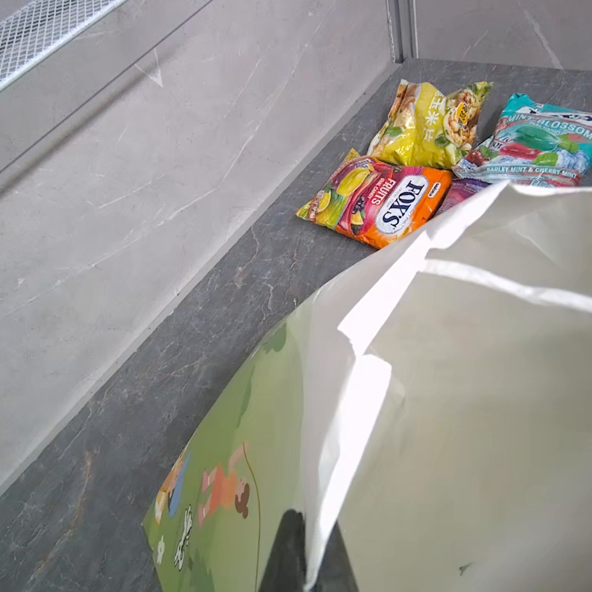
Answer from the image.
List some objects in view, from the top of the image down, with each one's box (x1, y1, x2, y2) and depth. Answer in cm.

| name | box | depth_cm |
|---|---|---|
| yellow candy bag | [367, 80, 493, 170] | 49.1 |
| orange candy bag | [297, 149, 452, 248] | 46.5 |

